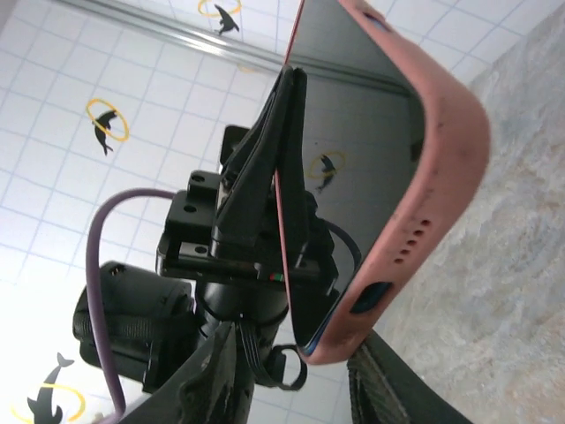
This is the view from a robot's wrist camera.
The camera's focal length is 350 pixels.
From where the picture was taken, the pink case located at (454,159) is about 50 millimetres away.
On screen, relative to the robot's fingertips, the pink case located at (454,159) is higher.
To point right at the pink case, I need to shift 23 millimetres to the right and 58 millimetres up.
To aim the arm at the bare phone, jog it 17 millimetres to the right and 59 millimetres up.
